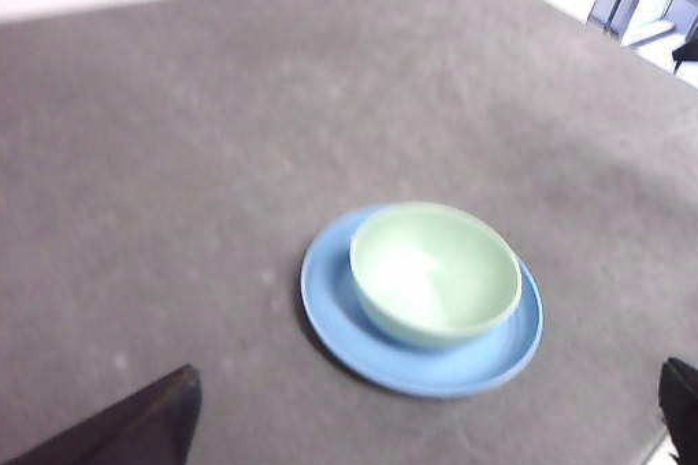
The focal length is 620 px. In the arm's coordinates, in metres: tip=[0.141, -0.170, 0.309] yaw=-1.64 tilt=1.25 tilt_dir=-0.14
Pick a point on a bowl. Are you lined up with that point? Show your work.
Bowl: pixel (434, 274)
Where the gripper would land if lowered vertically: below the picture
Gap right in the picture: about 0.053 m
Gap up in the picture: about 0.320 m
Picture right, in the arm's axes = (cos(yaw), sin(yaw)) = (cos(-1.64), sin(-1.64)) = (-0.069, -0.998)
Picture up, in the arm's axes = (-sin(yaw), cos(yaw)) = (0.998, -0.069)
Move = gap right * picture right + gap up * picture up = 0.053 * (-0.069, -0.998) + 0.320 * (0.998, -0.069) = (0.316, -0.075) m
Target = tip + move = (0.141, -0.170) + (0.316, -0.075) = (0.457, -0.245) m
Distance to move = sqrt(0.316^2 + (-0.075)^2) = 0.325 m
Lined up (within 0.02 m)? 0.325 >= 0.02, so no
